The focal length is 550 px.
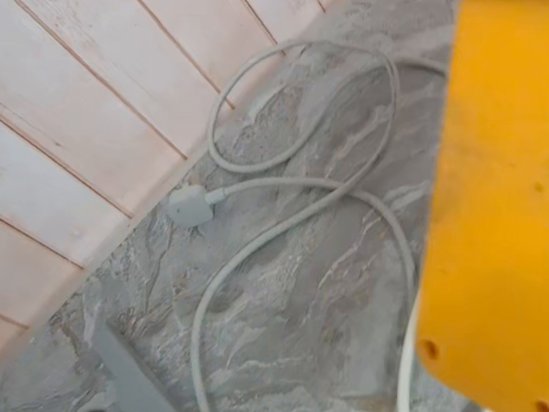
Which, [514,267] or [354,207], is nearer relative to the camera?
[514,267]

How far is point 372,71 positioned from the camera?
0.472 metres

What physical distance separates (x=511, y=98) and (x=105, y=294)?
17.62 inches

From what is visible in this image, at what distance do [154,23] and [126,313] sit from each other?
9.12 inches

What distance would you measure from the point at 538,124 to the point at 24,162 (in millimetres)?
446

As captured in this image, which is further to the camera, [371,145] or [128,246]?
[128,246]

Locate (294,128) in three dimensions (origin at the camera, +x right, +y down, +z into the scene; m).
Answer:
(0.019, -0.067, 0.492)

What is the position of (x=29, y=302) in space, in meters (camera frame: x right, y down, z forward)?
(-0.213, 0.074, 0.545)

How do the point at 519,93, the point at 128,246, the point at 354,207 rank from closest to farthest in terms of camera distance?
the point at 519,93 < the point at 354,207 < the point at 128,246

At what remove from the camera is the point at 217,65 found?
0.539 m

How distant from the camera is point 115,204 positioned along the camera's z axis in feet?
1.804

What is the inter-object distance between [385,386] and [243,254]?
0.496ft

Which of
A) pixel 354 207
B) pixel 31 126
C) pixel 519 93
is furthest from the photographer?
pixel 31 126

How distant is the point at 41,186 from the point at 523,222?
447 mm

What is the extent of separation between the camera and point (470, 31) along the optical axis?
0.131 metres

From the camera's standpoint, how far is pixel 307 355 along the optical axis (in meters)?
0.397

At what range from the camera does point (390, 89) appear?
0.454m

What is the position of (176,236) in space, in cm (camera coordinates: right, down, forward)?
(-8.2, 2.1, 50.5)

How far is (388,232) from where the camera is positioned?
0.402 m

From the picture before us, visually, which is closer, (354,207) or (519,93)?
(519,93)

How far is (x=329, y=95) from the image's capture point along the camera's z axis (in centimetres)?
48.7

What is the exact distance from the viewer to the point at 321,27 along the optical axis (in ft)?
1.740

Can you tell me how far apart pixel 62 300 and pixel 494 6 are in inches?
20.42
